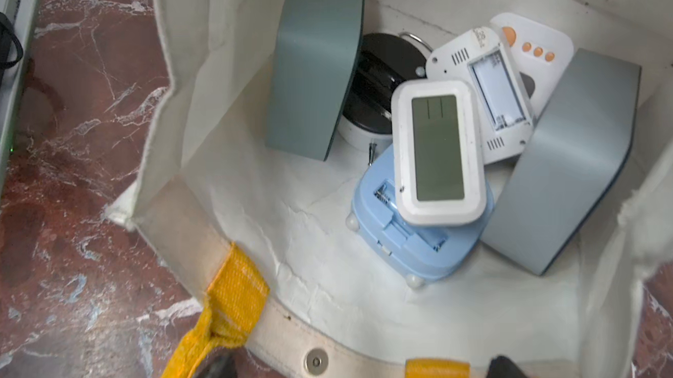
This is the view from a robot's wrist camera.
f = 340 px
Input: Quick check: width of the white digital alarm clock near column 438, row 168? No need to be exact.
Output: 53 mm
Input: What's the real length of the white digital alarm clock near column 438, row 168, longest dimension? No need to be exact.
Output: 87 mm
